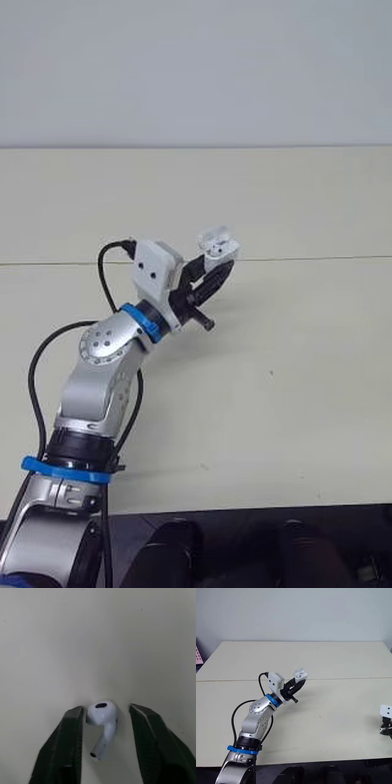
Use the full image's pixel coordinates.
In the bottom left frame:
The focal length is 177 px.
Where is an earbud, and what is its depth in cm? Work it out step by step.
Position in the image: (103, 716)
Edges: (98, 760), (102, 701)
Size in pixels = √((102 - 98)² + (760 - 701)²) = 59 px
Physical size ≈ 3.1 cm
Distance = focal length · physical size / size in pixels = 177 · 3.1 / 59 = 9.3 cm
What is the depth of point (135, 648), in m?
0.092
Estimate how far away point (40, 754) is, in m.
0.066
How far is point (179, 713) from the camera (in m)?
0.094
